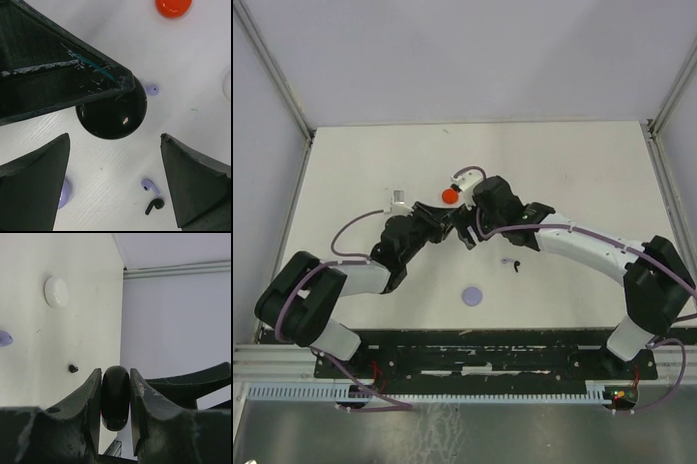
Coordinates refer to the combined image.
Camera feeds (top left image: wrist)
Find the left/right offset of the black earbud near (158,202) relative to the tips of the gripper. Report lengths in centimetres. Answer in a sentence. The left/right displacement of the black earbud near (158,202) relative to the tool tip is 6.1 cm to the right.
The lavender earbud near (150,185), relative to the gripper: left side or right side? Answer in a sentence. Measured against the claw, the lavender earbud near (150,185) lies right.
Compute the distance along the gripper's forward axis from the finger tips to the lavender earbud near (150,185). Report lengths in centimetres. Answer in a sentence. The approach-axis offset between the TCP and the lavender earbud near (150,185) is 1.0 cm.
